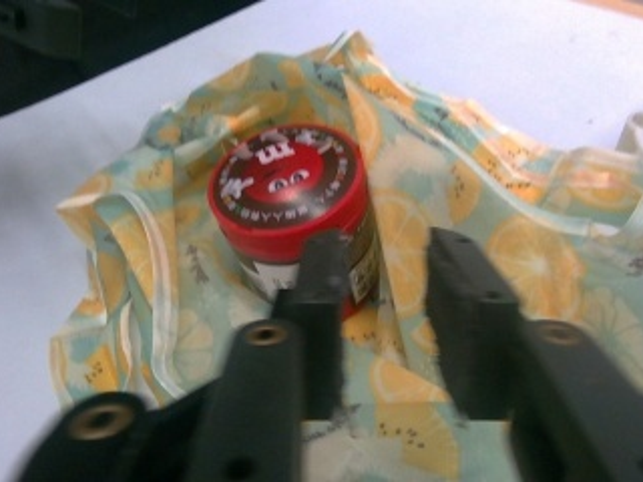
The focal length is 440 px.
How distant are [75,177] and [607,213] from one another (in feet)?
1.119

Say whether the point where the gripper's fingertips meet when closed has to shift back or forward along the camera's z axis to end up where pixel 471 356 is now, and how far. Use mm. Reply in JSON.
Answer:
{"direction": "back", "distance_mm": 38}

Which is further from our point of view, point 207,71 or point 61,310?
point 207,71

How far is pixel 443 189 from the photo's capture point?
0.589ft

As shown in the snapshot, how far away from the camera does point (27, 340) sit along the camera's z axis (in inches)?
9.70

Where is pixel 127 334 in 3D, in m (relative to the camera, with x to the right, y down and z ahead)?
(-0.093, 0.045, 0.217)

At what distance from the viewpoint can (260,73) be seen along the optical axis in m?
0.236

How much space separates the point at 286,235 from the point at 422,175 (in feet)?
0.202

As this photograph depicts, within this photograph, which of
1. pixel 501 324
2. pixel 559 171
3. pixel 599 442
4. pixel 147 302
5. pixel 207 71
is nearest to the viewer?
pixel 599 442

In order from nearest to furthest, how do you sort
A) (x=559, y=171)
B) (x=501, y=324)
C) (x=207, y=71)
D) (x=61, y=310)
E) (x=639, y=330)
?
(x=501, y=324), (x=639, y=330), (x=559, y=171), (x=61, y=310), (x=207, y=71)

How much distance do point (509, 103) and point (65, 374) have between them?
30.6 centimetres

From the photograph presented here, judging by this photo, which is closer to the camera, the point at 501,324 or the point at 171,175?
the point at 501,324

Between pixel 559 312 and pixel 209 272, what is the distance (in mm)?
155

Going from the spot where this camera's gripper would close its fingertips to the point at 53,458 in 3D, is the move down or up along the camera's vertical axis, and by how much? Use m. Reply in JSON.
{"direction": "down", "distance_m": 0.019}

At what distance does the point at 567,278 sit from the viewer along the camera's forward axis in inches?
7.19

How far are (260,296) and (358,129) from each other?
8.5cm

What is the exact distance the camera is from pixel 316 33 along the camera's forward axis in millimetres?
402

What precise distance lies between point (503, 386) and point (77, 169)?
346 mm

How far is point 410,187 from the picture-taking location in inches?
6.84

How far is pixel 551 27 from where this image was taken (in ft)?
1.112

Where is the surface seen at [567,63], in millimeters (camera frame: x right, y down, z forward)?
(180, -130, 306)

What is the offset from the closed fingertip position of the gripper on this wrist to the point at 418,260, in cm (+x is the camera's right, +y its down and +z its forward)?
(2.2, 0.1, 5.8)

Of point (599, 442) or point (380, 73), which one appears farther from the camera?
point (380, 73)

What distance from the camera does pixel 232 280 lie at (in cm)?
20.5

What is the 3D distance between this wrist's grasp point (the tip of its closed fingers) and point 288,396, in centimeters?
5.9

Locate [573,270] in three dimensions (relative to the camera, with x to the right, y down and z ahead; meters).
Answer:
(0.110, 0.013, 0.184)

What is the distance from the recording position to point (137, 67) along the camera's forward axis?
0.422 meters
